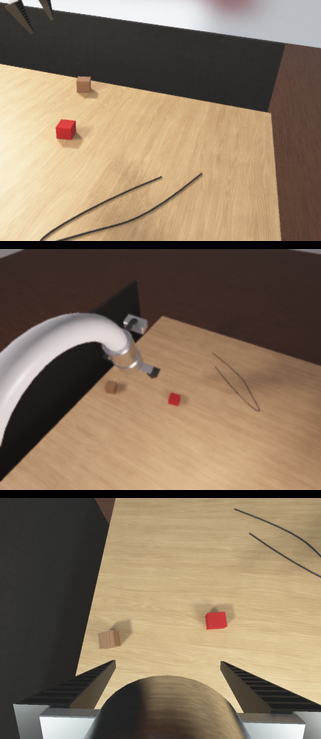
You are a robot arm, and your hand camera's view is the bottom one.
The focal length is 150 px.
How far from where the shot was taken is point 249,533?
0.419 meters

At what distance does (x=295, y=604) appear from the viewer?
370 millimetres

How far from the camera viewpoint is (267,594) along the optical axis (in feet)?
1.256

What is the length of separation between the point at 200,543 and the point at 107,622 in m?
0.346

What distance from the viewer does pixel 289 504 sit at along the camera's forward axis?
0.425m

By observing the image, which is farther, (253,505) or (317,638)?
(253,505)

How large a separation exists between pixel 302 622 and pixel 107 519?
1660mm

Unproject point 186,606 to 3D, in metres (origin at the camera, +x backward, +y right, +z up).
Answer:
(-0.401, 0.068, 0.031)

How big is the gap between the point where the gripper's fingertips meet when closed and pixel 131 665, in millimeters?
258

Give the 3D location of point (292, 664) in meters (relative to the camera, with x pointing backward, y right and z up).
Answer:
(-0.345, 0.299, -0.105)

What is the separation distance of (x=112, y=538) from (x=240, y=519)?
1.256 feet

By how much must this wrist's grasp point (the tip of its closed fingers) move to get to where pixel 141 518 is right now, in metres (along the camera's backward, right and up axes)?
(-0.322, -0.067, 0.360)

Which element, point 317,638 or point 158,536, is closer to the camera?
point 317,638

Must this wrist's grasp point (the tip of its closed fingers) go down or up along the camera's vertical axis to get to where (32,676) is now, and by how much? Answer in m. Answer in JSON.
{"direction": "down", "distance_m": 0.127}

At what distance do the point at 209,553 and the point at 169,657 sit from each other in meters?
0.304

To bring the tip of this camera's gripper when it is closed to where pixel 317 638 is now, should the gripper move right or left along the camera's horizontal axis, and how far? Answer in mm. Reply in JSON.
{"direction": "right", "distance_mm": 356}

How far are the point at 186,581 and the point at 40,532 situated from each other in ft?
1.458

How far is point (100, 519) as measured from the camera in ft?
2.340

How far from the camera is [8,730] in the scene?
16.17 inches

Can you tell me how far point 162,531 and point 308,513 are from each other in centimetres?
40.0

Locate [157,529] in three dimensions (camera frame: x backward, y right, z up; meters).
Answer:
(-0.460, -0.010, 0.270)

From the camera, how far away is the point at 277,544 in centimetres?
40.7

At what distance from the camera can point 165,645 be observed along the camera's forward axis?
387 mm

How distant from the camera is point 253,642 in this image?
0.364m

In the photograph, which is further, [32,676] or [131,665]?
[32,676]
